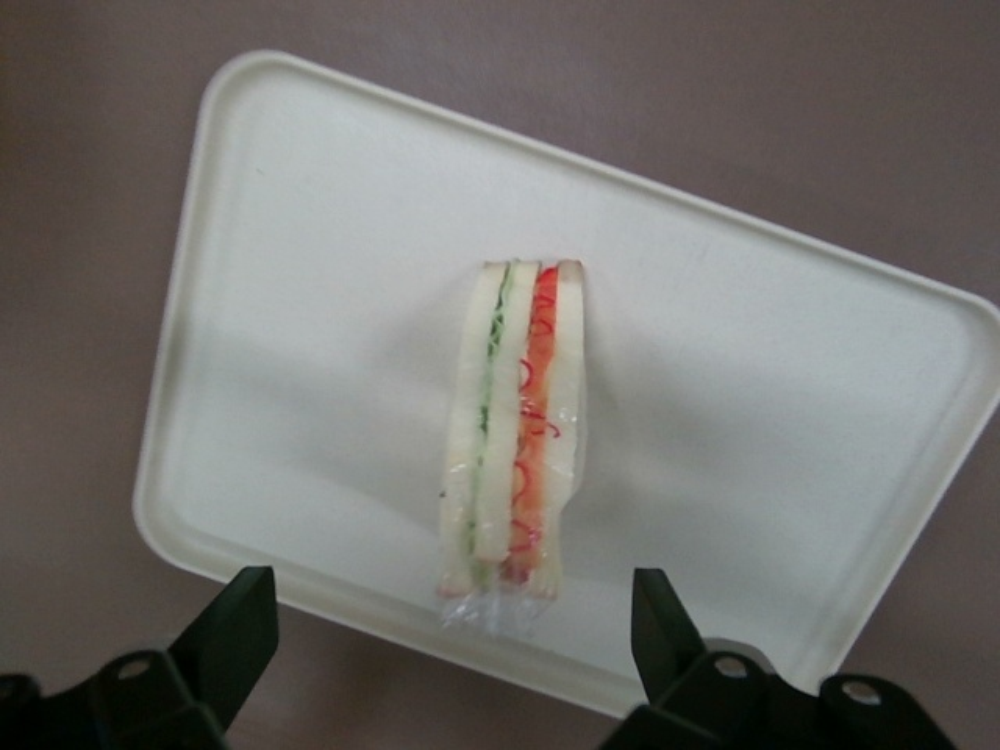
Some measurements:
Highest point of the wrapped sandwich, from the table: 0.101 m
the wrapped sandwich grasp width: 0.052 m
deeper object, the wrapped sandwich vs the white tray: the white tray
